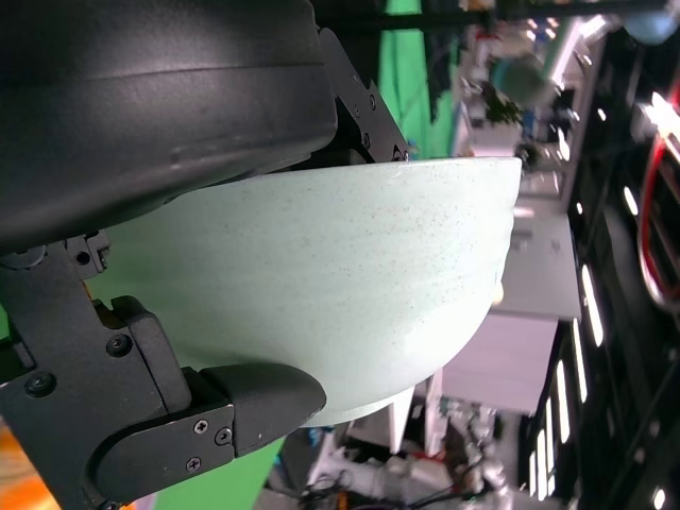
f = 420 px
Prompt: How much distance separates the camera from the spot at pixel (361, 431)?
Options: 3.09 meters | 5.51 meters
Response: 3.09 meters

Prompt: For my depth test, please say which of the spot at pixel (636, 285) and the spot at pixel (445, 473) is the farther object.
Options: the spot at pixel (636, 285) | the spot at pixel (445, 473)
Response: the spot at pixel (636, 285)

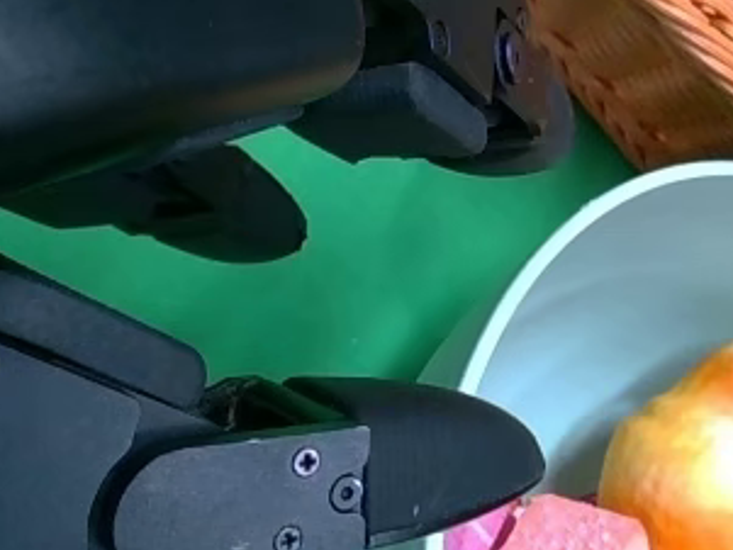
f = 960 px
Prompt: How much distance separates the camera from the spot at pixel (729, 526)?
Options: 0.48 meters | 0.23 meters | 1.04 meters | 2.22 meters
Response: 0.23 meters

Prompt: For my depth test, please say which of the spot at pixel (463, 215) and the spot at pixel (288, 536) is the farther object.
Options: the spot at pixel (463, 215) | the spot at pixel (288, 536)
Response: the spot at pixel (463, 215)

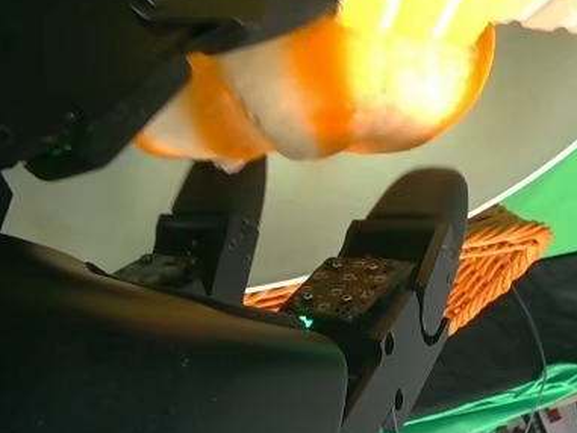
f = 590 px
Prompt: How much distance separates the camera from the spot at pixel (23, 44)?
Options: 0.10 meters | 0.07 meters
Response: 0.07 meters

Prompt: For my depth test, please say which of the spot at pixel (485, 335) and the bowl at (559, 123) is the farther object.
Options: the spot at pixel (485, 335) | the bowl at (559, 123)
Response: the spot at pixel (485, 335)

